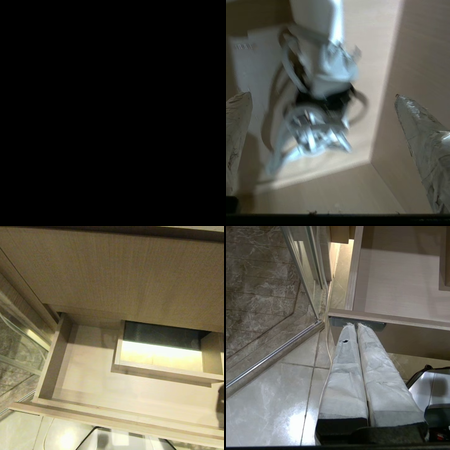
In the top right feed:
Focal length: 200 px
Input: Can you see whether point 377,134 or point 252,160 is farther from the camera?
Output: Point 377,134 is the farther one.
Input: Is point 279,121 nearer to the point the photo was taken from than point 292,22? Write 1 for yes and 0 for no.
Output: 0
Input: Which is closer to where the photo was taken from, point 244,53 or point 277,173?
Output: Closer: point 244,53
